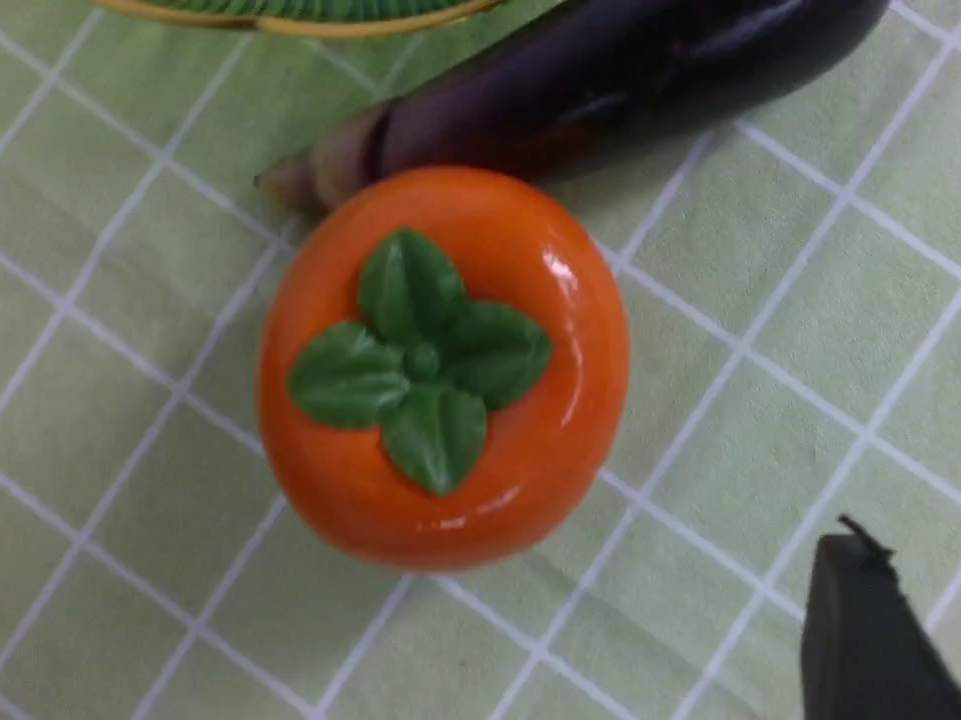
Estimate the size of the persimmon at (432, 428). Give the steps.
Real size ≈ 8.1 cm
Edge pixels: (407, 568), (479, 171)
Apparent size = √((479 − 407)² + (568 − 171)²) = 403 px
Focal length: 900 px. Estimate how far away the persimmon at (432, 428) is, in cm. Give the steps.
Depth = focal length × real size / apparent size = 900 × 8.1 / 403 = 18.1 cm
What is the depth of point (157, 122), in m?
0.25
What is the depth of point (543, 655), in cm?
23.5
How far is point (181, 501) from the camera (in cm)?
24.1
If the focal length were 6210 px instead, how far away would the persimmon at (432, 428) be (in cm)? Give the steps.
Depth = focal length × real size / apparent size = 6210 × 8.1 / 403 = 124.8 cm
